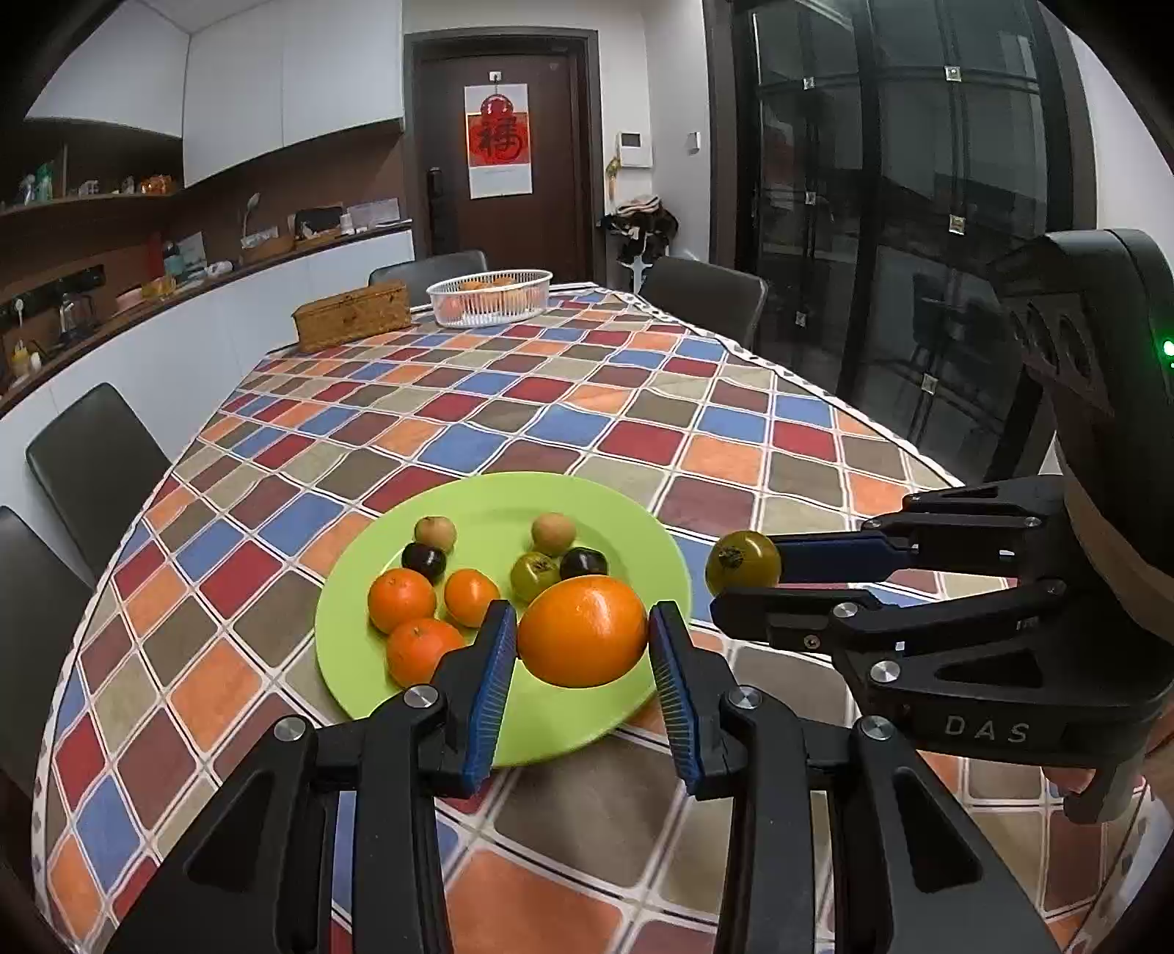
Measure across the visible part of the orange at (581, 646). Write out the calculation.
Physical span ~ 3.1 cm
Edges: (581, 576), (581, 687)
Span in pixels = 687 - 576 = 111 px
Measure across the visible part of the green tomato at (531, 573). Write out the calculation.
Physical span ~ 2.8 cm
Edges: (512, 588), (552, 559)
Span in pixels = sqrt((552 - 512)**2 + (588 - 559)**2) = 49 px
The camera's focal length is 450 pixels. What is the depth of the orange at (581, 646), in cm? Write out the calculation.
Distance = focal length * physical span / span in pixels = 450 * 3.1 / 111 = 12.6 cm
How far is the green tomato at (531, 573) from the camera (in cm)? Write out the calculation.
Distance = focal length * physical span / span in pixels = 450 * 2.8 / 49 = 25.7 cm
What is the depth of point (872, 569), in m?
0.132
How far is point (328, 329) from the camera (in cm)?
79.1
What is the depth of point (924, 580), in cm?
25.7
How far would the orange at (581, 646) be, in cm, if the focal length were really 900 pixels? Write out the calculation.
Distance = focal length * physical span / span in pixels = 900 * 3.1 / 111 = 25.1 cm
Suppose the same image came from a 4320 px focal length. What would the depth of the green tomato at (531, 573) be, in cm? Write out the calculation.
Distance = focal length * physical span / span in pixels = 4320 * 2.8 / 49 = 246.9 cm
